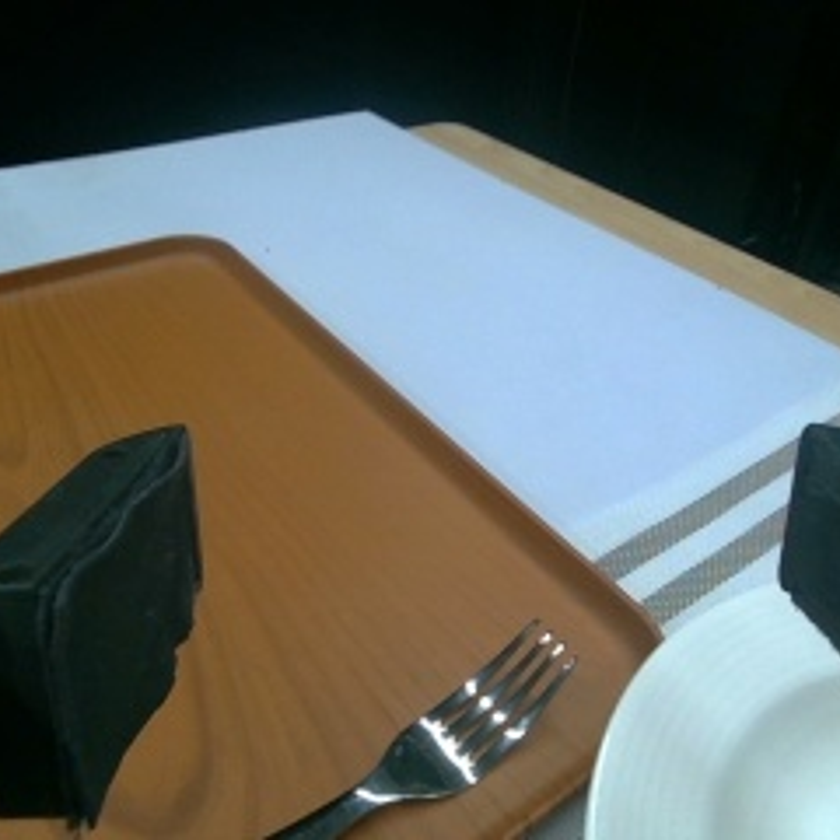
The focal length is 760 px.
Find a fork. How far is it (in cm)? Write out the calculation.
Pixel: (456, 743)
Opposite edges: (408, 729), (457, 788)
Size in the image = sqrt((457 - 408)^2 + (788 - 729)^2) = 77 px
True size: about 2.1 cm
Depth = focal length * true size / size in the image = 760 * 2.1 / 77 = 20.7 cm
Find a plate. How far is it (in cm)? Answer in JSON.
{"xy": [750, 750], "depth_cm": 19.8}
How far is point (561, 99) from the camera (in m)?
1.52
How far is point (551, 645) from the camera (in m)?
0.25
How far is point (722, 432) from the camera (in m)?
0.35
